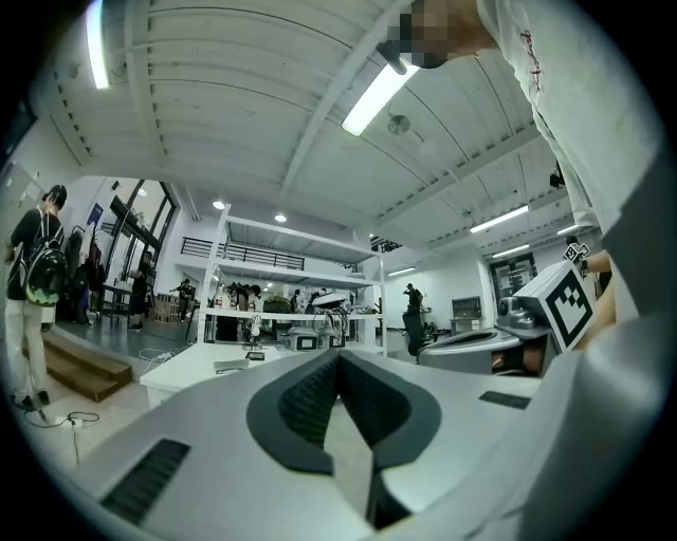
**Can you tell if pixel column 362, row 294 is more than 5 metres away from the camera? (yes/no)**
no

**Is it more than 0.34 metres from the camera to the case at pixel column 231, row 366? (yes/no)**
yes

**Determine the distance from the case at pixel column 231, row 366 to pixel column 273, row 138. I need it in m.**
It comes to 2.14 metres.

